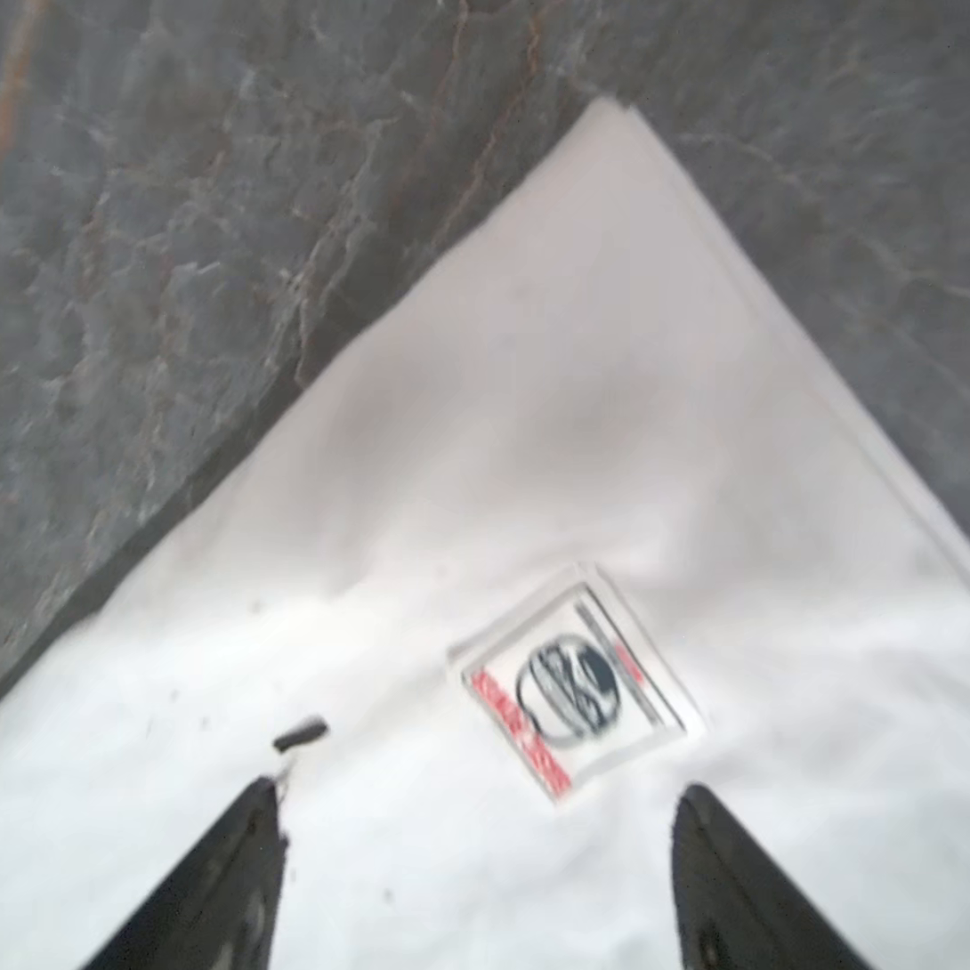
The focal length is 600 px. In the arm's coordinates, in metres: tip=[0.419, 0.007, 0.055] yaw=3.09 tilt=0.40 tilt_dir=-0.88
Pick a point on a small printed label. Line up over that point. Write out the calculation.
Small printed label: at (577, 691)
Spot straight below the gripper: (526, 674)
Error right in the image ≈ 0.011 m
Error up in the image ≈ -0.002 m
Image right, in the arm's axes = (cos(yaw), sin(yaw)) = (cos(3.09), sin(3.09)) = (-0.999, 0.052)
Image up, in the arm's axes = (-sin(yaw), cos(yaw)) = (-0.052, -0.999)
Move = error right * image right + error up * image up = 0.011 * (-0.999, 0.052) + (-0.002) * (-0.052, -0.999) = (-0.011, 0.003) m
Target = tip + move = (0.419, 0.007) + (-0.011, 0.003) = (0.408, 0.010) m
Length of the move = sqrt((-0.011)^2 + 0.003^2) = 0.011 m
Lined up already (within 0.02 m)? 0.011 < 0.02, so yes
